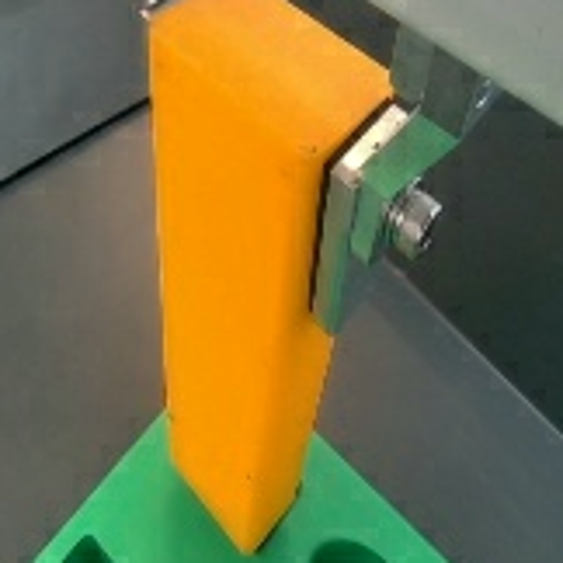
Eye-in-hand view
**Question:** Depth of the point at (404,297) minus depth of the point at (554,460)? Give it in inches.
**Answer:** ~2.0 in

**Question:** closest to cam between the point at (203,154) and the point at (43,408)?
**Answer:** the point at (203,154)

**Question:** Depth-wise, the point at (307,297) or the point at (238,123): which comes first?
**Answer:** the point at (238,123)

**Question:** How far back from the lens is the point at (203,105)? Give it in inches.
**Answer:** ~4.7 in

